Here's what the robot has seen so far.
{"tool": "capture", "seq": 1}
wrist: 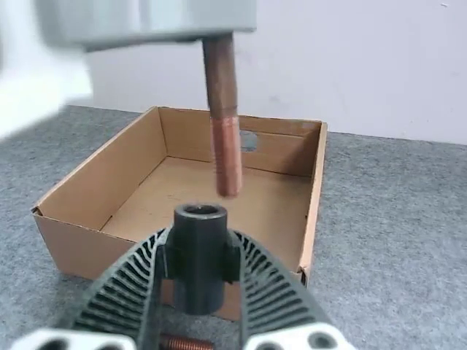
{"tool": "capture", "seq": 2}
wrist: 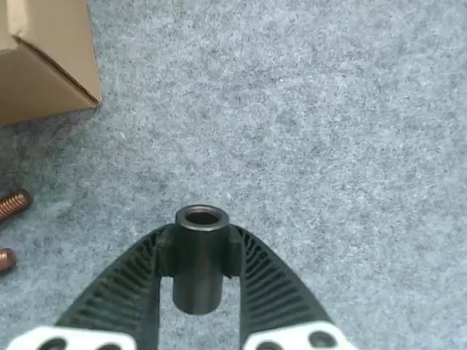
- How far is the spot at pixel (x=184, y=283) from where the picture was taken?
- 11.8 cm
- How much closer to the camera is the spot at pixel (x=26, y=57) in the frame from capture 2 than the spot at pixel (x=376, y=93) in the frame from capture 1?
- 30.0 cm
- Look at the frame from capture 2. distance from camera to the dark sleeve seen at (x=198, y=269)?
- 11.5 cm
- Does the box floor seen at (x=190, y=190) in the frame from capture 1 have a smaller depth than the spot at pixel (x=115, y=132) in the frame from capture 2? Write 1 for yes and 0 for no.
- 0
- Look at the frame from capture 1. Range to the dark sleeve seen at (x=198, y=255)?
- 11.2 cm
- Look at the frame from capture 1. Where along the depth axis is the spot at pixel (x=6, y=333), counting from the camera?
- 21.7 cm
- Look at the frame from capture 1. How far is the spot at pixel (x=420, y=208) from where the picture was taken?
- 31.7 cm
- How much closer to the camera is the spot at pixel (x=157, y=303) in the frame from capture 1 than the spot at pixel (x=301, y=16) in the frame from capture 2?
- 7.3 cm
